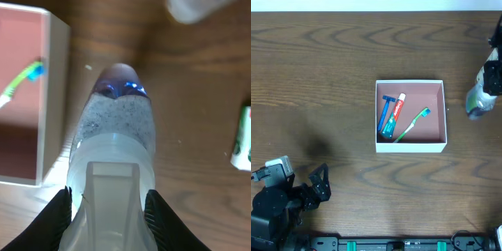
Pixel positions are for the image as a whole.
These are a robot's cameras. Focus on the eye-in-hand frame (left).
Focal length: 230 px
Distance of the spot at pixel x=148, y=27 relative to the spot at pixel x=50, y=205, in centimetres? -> 27.5 centimetres
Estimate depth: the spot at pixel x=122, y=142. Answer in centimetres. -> 11.6 centimetres
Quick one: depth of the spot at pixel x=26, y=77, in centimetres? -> 30.7 centimetres
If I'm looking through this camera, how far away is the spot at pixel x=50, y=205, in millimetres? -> 75 millimetres
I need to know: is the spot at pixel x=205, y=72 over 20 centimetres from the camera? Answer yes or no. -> yes
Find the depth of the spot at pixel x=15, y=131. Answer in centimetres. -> 32.7 centimetres
